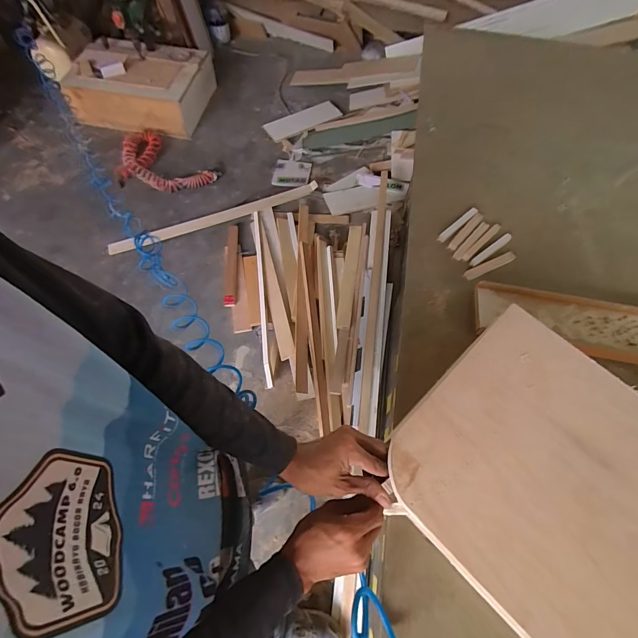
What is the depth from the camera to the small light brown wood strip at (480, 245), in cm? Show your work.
Opposite edges: (499, 224), (463, 260)
Physical span across the line of sight ~ 11.4 cm
Span in pixels = sqrt((499 - 463)**2 + (260 - 224)**2) = 51 px
Focal length ~ 350 px
Distance = focal length * physical span / span in pixels = 350 * 11.4 / 51 = 78.2 cm
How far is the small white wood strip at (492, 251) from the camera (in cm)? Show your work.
Opposite edges: (470, 265), (511, 235)
Physical span across the line of sight ~ 11.3 cm
Span in pixels = sqrt((511 - 470)**2 + (265 - 235)**2) = 51 px
Distance = focal length * physical span / span in pixels = 350 * 11.3 / 51 = 77.5 cm
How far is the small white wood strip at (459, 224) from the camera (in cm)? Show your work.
Opposite edges: (438, 241), (477, 209)
Physical span across the line of sight ~ 11.6 cm
Span in pixels = sqrt((477 - 438)**2 + (241 - 209)**2) = 50 px
Distance = focal length * physical span / span in pixels = 350 * 11.6 / 50 = 81.2 cm
